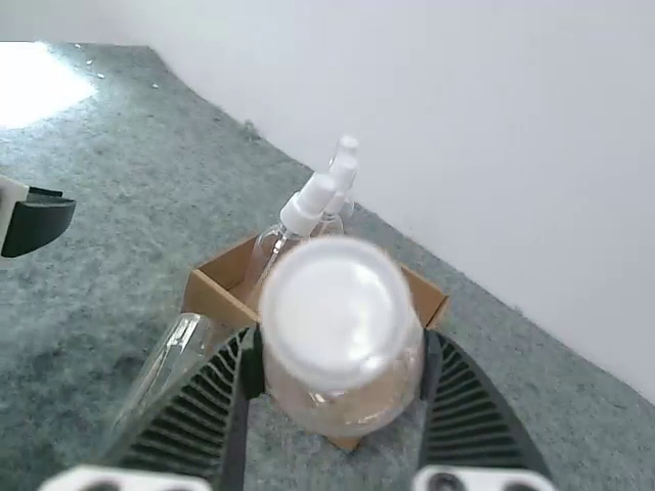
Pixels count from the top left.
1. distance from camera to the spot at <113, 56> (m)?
0.700
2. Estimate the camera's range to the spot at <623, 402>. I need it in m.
0.518
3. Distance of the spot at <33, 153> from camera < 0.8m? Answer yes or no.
yes
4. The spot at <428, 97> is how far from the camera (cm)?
56.0
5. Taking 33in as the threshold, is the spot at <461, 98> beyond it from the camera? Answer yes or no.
no
